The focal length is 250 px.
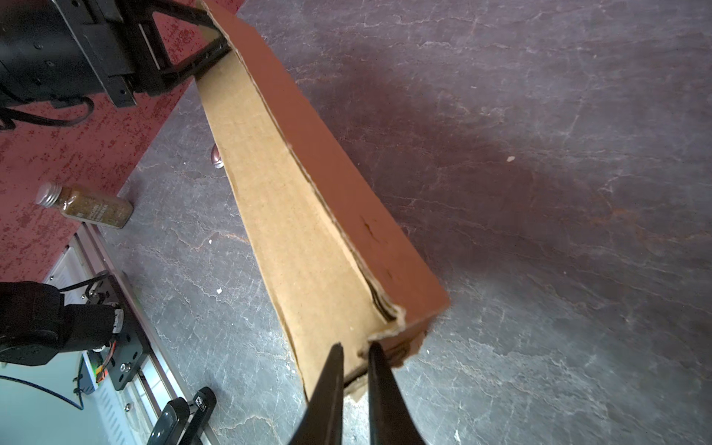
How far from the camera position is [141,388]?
1.180 ft

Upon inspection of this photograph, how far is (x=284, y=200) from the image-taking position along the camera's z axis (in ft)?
0.502

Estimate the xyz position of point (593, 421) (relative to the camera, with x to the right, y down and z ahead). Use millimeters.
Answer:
(180, 142, 185)

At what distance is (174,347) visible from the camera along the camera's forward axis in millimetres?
361

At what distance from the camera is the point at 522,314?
21.9cm

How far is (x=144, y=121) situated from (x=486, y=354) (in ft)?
2.554

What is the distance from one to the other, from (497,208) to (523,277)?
6.5 cm

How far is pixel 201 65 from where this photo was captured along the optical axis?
22.1 centimetres

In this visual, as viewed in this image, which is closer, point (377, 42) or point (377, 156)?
point (377, 156)

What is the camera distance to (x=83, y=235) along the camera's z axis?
1.822 feet

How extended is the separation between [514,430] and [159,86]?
0.385 m

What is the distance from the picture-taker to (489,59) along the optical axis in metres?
0.302

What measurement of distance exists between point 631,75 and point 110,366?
737mm

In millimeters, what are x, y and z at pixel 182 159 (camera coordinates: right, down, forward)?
(-335, -107, 493)

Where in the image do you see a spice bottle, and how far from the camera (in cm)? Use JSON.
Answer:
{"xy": [86, 206], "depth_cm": 44.2}

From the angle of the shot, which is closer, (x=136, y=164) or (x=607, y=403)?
(x=607, y=403)

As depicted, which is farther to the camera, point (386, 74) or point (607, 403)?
point (386, 74)

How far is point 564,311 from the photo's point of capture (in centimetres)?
20.9
